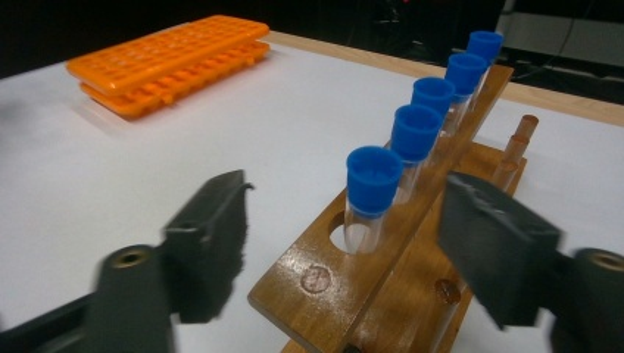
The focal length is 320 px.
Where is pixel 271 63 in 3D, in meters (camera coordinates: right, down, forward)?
(-0.059, -0.167, 0.478)

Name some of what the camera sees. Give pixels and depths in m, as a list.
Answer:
- wooden rack [383, 265]: 0.115 m

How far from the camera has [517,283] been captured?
0.212 ft

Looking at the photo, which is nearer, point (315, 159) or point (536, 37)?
point (315, 159)

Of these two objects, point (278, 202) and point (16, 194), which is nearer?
point (278, 202)

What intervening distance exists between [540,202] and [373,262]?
0.659 feet

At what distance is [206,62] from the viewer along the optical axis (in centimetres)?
42.8

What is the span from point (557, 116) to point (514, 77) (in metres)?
1.629

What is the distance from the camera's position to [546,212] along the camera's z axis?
236 mm

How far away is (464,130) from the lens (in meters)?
0.173

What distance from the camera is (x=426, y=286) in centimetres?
18.2

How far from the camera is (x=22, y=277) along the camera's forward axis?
21.8 centimetres

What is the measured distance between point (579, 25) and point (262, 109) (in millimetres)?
1533

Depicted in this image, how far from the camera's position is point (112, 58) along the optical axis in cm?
40.0

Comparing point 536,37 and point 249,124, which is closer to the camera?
point 249,124

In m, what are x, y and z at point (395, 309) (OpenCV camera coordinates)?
(0.045, 0.072, 0.173)

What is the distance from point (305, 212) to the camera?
0.249m

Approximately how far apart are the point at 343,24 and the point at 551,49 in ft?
2.993
